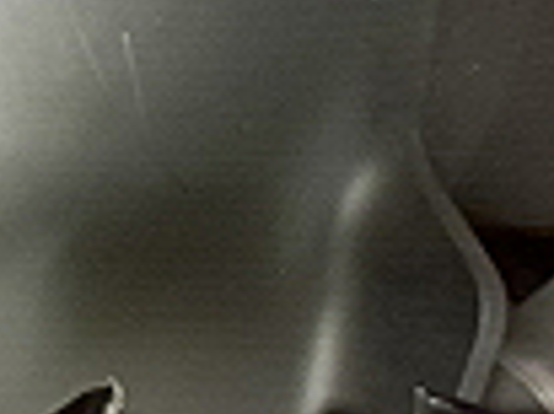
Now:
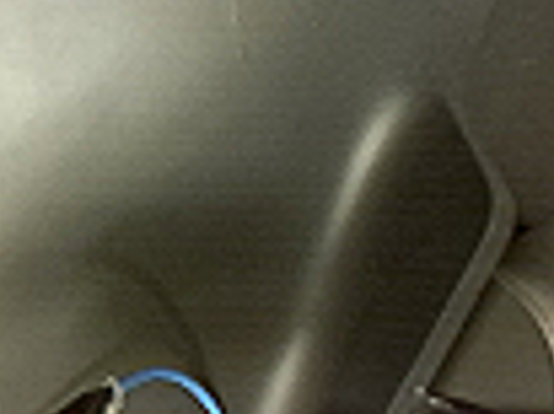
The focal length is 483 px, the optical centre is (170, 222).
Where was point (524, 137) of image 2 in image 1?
[492, 141]
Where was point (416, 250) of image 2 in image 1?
[410, 343]
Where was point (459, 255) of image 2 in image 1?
[456, 350]
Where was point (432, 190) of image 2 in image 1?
[413, 277]
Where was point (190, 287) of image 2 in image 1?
out of view
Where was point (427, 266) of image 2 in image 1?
[425, 361]
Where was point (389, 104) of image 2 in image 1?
[347, 184]
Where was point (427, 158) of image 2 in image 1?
[400, 239]
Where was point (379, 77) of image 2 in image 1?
[330, 159]
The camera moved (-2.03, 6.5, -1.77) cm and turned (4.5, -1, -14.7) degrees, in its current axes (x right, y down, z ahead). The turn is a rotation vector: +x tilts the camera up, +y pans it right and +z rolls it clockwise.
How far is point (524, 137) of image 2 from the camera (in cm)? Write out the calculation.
Match in image 1: (492, 141)
Lens distortion: small
Corrected for the turn = (492, 141) rotated by (-4.5, 1, 14.7) degrees = (508, 264)
Shift in y = 264 − 137 = 127 px
Pixels from centre = 264 − 222 = 42 px
Depth = (focal length × move down − pixels from centre × move ahead) / shift = (483 × 6.5 − 42 × (-1.77)) / 127 = (3139.5 − (-74.34)) / 127 = 3213.84 / 127 = 25.3 cm
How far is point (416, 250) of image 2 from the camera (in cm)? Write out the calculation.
Match in image 1: (410, 343)
Lens distortion: small
Corrected for the turn = (410, 343) rotated by (-4.5, 1, 14.7) degrees = (382, 446)
Shift in y = 446 − 250 = 196 px
Pixels from centre = 446 − 222 = 224 px
Depth = (focal length × move down − pixels from centre × move ahead) / shift = (483 × 6.5 − 224 × (-1.77)) / 196 = (3139.5 − (-396.48)) / 196 = 3535.98 / 196 = 18.0 cm
